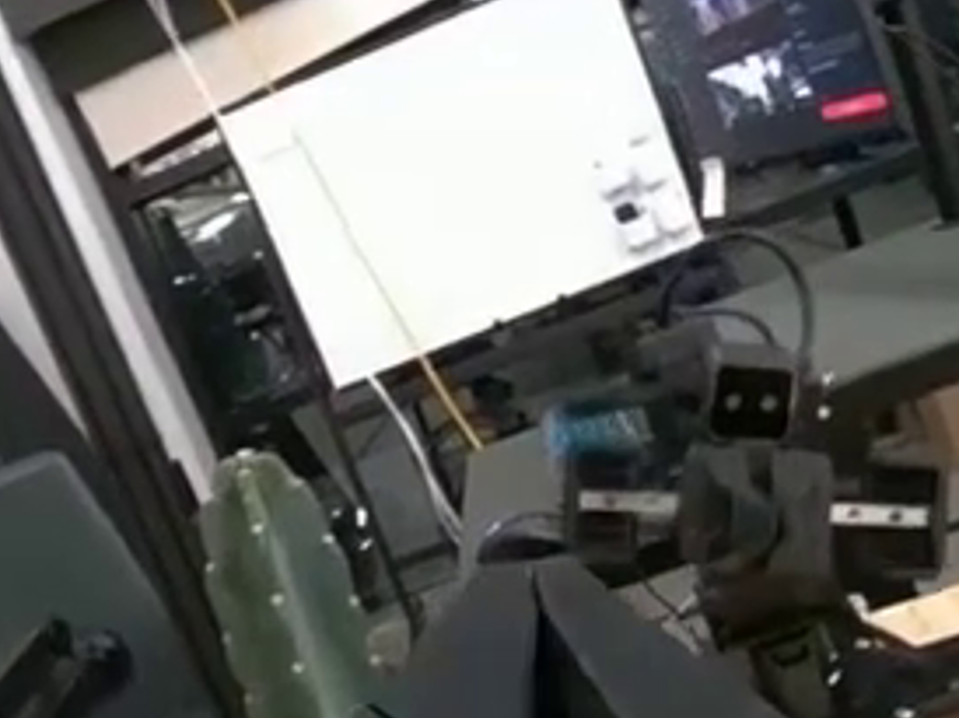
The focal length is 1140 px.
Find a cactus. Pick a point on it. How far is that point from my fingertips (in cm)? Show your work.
Where the fingertips would meet: pixel (543, 606), depth ≈ 10.9 cm
Cactus: pixel (281, 586), depth ≈ 51.7 cm
Ahead = object depth - fingertip depth = 51.7 - 10.9 = 40.8 cm
Right of the fingertips ≈ -8.0 cm
Down from the fingertips ≈ 6.1 cm
Distance = √(ahead² + right² + down²) = √(40.8² + (-8.0)² + 6.1²) = 42.0 cm
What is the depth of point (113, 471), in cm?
76.3
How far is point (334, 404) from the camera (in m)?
3.626
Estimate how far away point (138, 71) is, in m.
3.723
